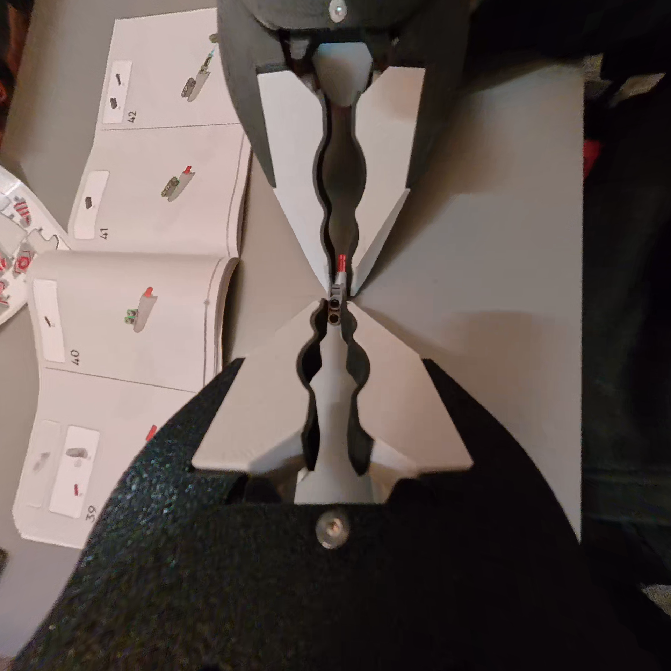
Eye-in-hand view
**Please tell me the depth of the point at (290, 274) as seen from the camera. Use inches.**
Around 7.2 inches.

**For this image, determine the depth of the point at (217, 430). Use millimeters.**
It's roughly 72 millimeters from the lens.

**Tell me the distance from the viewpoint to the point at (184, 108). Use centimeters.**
The depth is 20.6 centimeters.

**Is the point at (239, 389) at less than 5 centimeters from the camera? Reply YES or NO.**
NO

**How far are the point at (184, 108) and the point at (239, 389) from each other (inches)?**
Straight line: 9.2 inches.

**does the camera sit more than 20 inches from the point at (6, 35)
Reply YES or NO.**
NO

